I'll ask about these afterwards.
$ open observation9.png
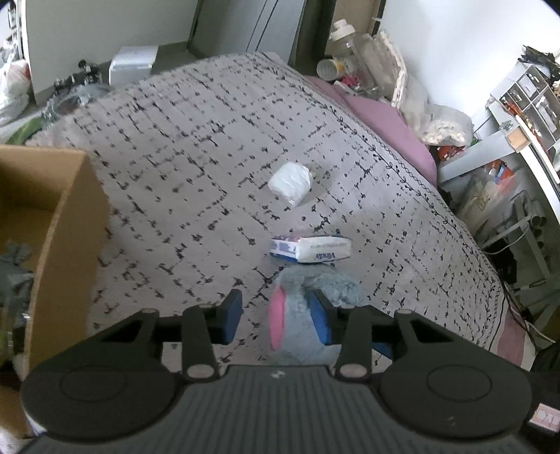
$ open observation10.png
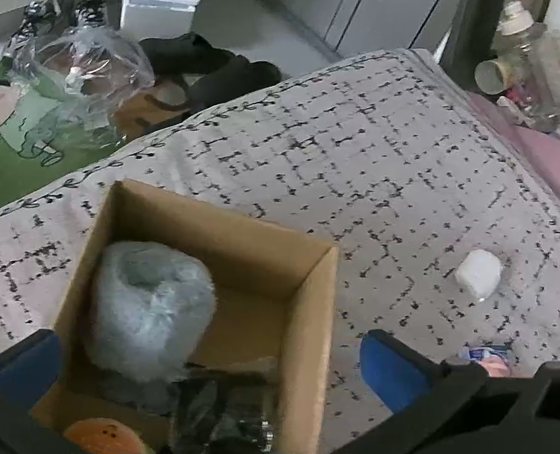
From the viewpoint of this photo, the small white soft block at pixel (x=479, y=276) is 41.6 cm away.
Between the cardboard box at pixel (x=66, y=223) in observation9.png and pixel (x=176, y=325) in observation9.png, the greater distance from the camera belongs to the cardboard box at pixel (x=66, y=223) in observation9.png.
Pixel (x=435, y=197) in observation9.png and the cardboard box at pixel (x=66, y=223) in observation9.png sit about 50.4 cm from each other.
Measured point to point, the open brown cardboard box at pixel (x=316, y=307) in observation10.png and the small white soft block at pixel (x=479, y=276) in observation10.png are 21.3 cm apart.
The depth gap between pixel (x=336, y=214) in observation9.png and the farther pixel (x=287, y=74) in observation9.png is 12.3 cm.
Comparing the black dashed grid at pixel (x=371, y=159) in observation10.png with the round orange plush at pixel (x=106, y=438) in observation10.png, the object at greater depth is the black dashed grid.
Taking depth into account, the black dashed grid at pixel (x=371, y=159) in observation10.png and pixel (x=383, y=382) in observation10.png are 37.9 cm apart.
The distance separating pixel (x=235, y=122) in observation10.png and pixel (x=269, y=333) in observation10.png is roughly 21.1 cm.
